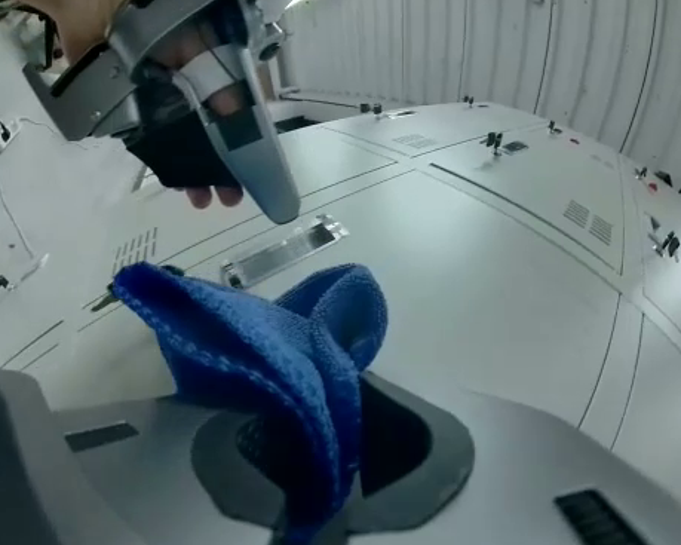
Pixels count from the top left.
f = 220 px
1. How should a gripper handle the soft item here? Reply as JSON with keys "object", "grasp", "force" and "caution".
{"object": "blue cloth", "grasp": "pinch a raised fold of the fabric", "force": "light but firm enough that it doesn't slip", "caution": "lift slowly and keep loose edges from snagging on nearby parts"}
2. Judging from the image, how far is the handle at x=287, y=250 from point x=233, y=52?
~14.0 centimetres
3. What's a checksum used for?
It's used to check whether data has been changed or corrupted in storage or transfer.
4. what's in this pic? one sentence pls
A blue cloth sticks up by the dark opening of a grey gripper, in front of white cabinet-like panels, with a hand holding a grey and black device above.
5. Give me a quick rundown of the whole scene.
A wide-angle wrist view shows a bunched blue cloth at a grey gripper, facing large white panels with vent slots and small dark latch-like fittings. At the upper left, someone's fingers are wrapped around a grey and black device. A ribbed, light-coloured wall runs along the top right.
